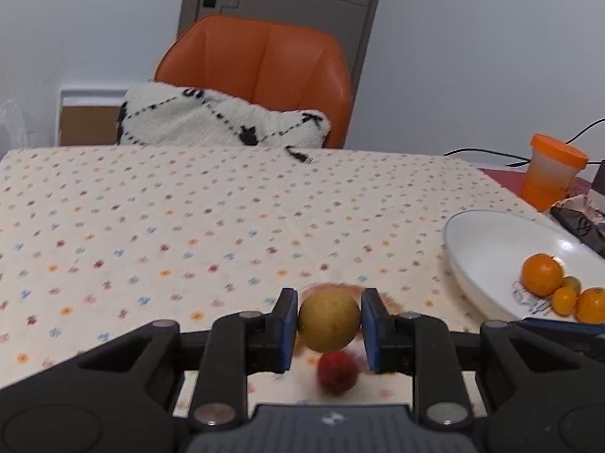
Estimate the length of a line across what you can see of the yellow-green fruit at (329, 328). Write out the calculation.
Real size ≈ 2.4 cm
Edge pixels: (329, 289), (329, 351)
Size in pixels = 351 - 289 = 62 px
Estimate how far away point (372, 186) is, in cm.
50.1
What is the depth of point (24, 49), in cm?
115.8
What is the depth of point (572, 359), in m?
0.07
